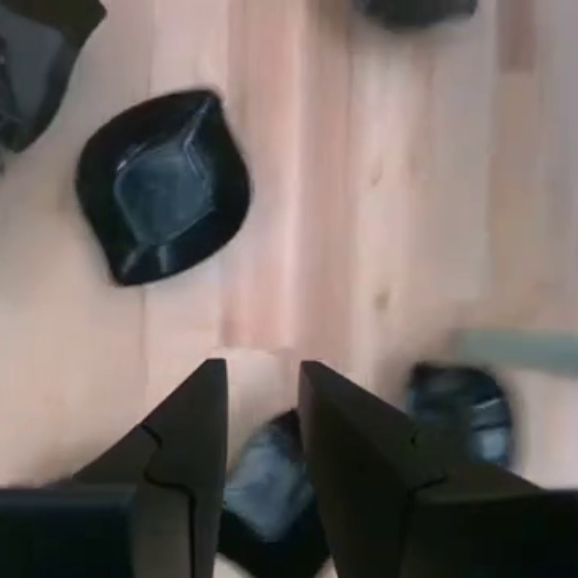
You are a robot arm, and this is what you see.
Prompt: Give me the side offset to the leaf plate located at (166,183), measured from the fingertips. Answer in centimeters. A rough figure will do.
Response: left: 4 cm

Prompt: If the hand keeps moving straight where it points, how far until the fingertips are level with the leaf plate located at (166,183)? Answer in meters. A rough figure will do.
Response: roughly 0.18 m

